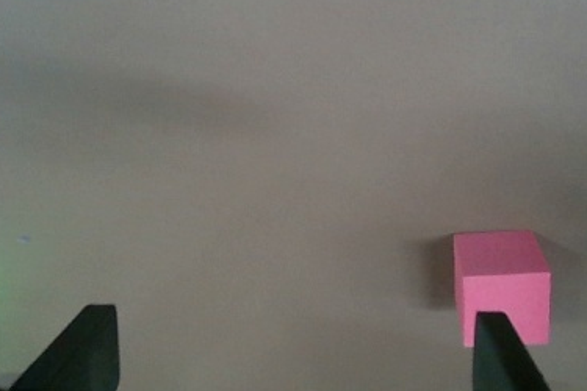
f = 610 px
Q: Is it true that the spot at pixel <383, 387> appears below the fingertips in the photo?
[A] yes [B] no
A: A
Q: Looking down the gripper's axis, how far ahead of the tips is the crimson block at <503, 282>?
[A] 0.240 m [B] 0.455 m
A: A
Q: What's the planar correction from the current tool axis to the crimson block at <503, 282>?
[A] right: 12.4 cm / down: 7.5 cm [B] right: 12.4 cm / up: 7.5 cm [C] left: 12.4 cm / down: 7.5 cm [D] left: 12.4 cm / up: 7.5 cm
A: A
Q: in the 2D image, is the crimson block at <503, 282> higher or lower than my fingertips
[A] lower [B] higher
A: B
